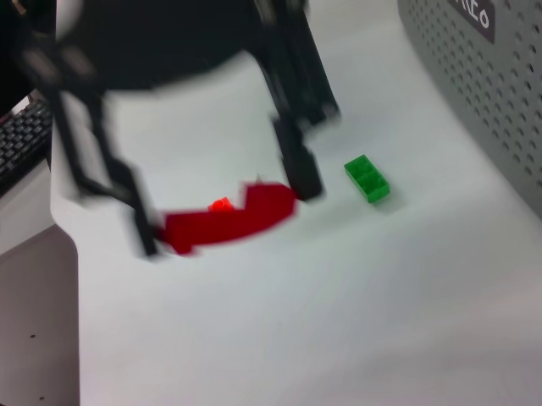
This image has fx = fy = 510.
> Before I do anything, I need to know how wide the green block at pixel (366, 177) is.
~1.6 centimeters
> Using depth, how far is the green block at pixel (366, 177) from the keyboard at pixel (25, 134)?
~64.6 centimeters
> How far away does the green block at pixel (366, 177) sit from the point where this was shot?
~32.7 centimeters
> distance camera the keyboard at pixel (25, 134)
~79.2 centimeters
